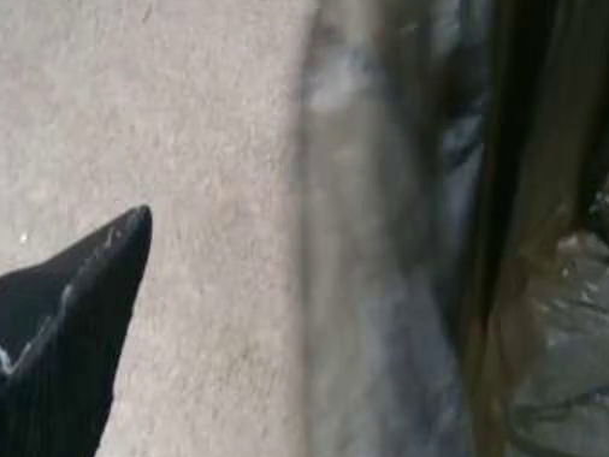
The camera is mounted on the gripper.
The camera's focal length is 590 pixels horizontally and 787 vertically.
Distance between the surface at [170, 190] and the surface at [184, 23] please
(in cm) From the surface at [170, 190] to the surface at [184, 23] it is 9.4 cm.
the depth at the surface at [159, 288] (cm)? The distance between the lens and the surface at [159, 288] is 34.2 cm.
How far away from the viewer does the surface at [216, 170] sit (cm)? From the viewpoint of this photo, the surface at [216, 170] is 36.1 cm away.
the depth at the surface at [95, 94] (cm)? The z-distance from the camera to the surface at [95, 94] is 39.6 cm.
Work out how far the surface at [225, 328] is from the camera's viewpoint. (in cm) The depth at the surface at [225, 328] is 32.8 cm.
Estimate the real-world distance between the surface at [225, 328] and the surface at [95, 94]. (in cm) The estimated distance from the surface at [95, 94] to the surface at [225, 328] is 15.9 cm.
